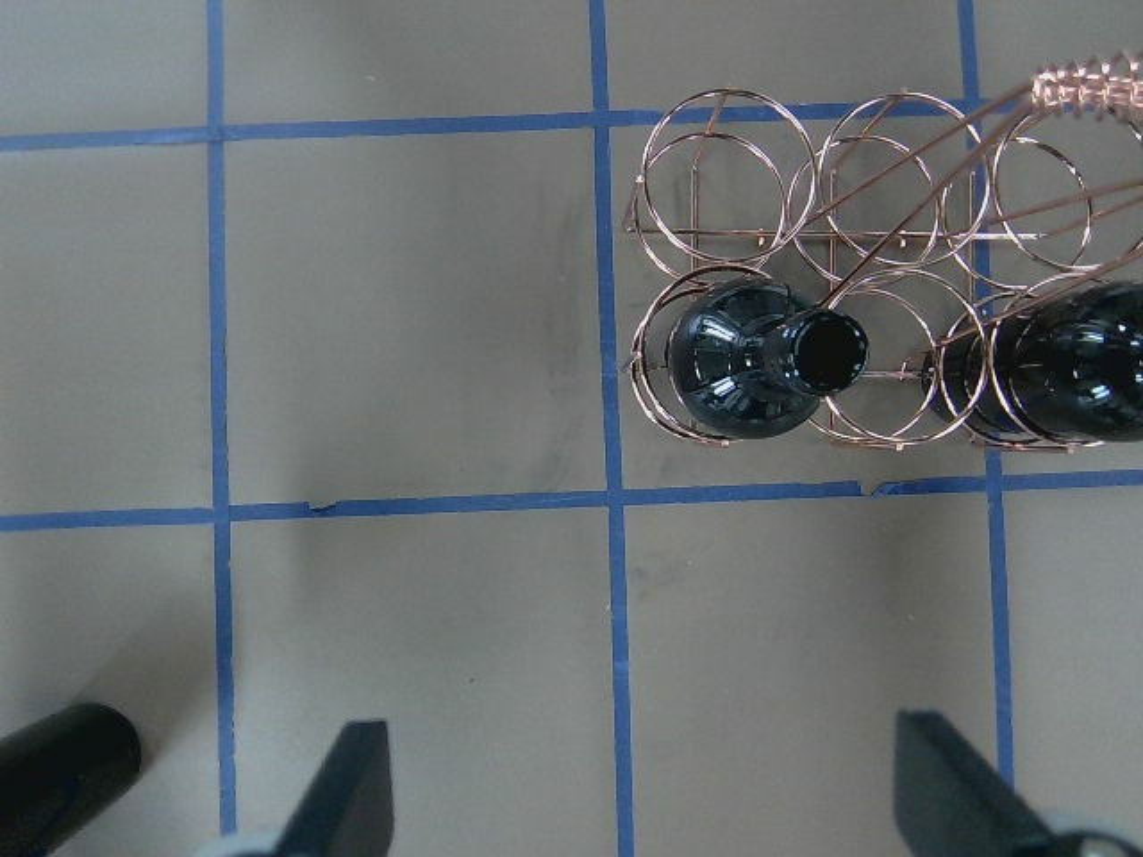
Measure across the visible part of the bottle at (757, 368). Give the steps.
True size ≈ 6.5 cm
Edge pixels: (726, 434), (794, 294)
Size in the image = √((794 − 726)² + (434 − 294)²) = 156 px
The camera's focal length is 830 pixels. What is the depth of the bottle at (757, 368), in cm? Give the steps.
Distance = focal length × true size / size in the image = 830 × 6.5 / 156 = 34.6 cm
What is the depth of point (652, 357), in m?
0.510
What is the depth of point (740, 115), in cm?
52.1
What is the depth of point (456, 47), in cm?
52.0
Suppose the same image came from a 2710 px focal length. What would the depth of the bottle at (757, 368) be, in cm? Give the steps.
Distance = focal length × true size / size in the image = 2710 × 6.5 / 156 = 112.9 cm
